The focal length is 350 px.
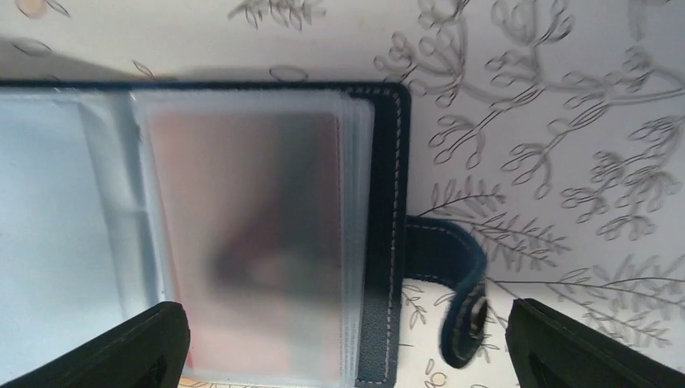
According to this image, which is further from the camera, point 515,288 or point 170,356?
point 515,288

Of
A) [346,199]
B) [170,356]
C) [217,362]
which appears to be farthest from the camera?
[217,362]

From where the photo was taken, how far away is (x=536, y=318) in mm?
84

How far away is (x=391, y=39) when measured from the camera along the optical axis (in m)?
0.097

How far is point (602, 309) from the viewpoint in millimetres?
115

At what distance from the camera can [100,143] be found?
11.1 centimetres

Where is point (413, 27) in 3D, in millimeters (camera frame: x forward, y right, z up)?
(96, 19, 47)

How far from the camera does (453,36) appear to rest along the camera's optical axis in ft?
0.315

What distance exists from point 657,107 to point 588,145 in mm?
20

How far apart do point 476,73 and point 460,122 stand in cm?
1.4

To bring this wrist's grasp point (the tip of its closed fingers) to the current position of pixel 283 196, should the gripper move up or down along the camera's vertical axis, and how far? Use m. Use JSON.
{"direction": "up", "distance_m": 0.034}

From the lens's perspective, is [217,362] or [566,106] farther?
[217,362]

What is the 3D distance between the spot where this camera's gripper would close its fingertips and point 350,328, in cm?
3.1

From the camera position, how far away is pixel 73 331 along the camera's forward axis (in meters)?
0.133

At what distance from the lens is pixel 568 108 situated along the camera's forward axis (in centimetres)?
9.9

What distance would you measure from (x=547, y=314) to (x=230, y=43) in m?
0.110

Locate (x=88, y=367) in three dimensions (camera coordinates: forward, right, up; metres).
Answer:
(0.063, -0.047, -0.031)

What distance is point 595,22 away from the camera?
0.093m

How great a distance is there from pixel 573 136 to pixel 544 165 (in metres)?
0.011

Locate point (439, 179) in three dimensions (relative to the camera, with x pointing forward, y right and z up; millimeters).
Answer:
(107, 30, 5)

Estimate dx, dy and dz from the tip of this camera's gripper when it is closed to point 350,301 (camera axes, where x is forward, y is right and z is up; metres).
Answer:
(0.024, 0.000, -0.002)

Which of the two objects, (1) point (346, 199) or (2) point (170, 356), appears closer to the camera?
(2) point (170, 356)

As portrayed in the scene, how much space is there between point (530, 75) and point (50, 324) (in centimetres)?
18.9

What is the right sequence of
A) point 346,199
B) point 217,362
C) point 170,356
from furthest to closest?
point 217,362 → point 346,199 → point 170,356

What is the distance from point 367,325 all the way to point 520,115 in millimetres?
84

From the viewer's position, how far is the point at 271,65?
10.1 centimetres

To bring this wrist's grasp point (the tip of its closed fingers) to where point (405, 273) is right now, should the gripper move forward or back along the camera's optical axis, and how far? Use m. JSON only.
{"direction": "forward", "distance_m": 0.021}
